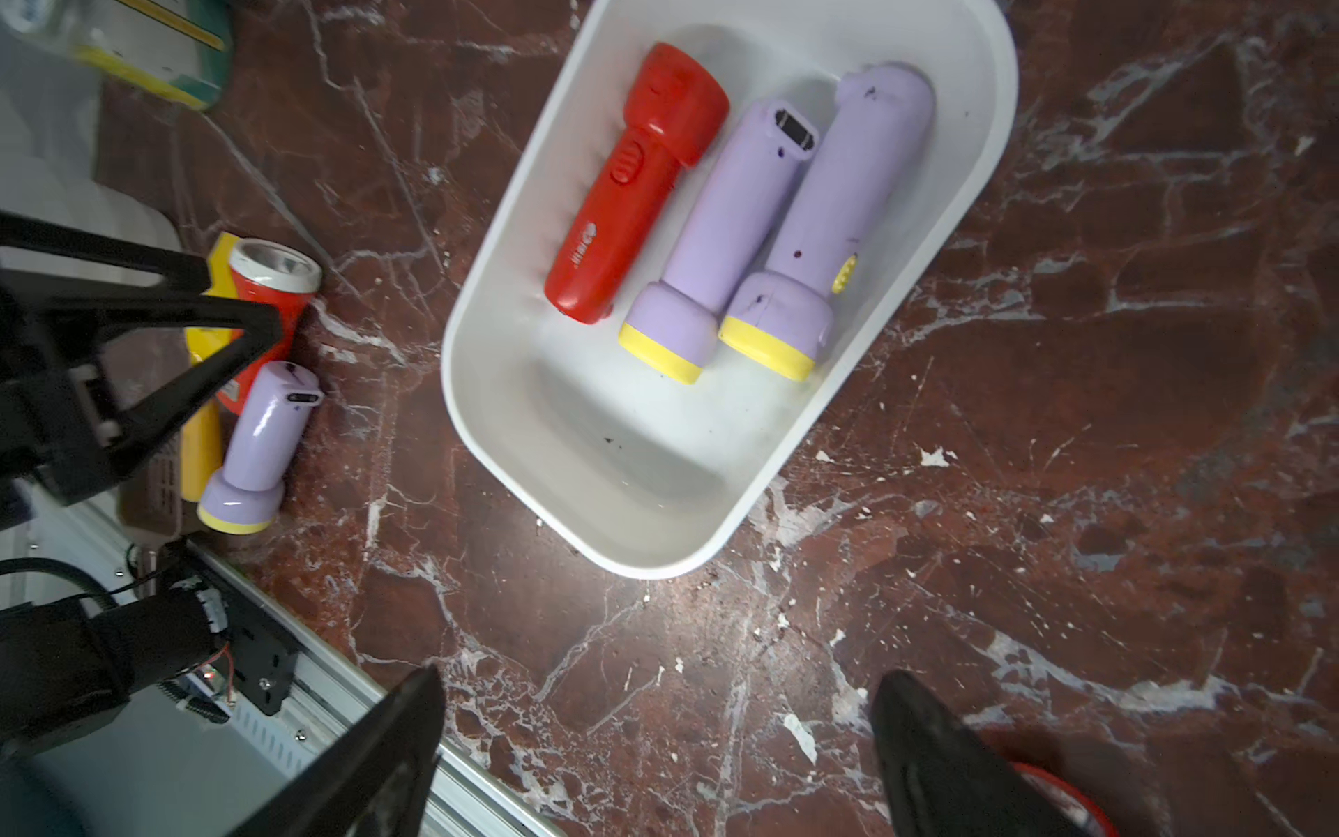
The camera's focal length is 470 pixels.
Question: Is the lavender flashlight at (671, 323) more than 0.086 metres in width?
Answer: no

Question: Tell me: the shallow white tub at (644, 460) or the red flashlight at (676, 106), which is nearer the camera?
Answer: red flashlight

Question: How far off is the lavender flashlight at (671, 323) from the red flashlight at (676, 106) (meters)?
Answer: 0.088

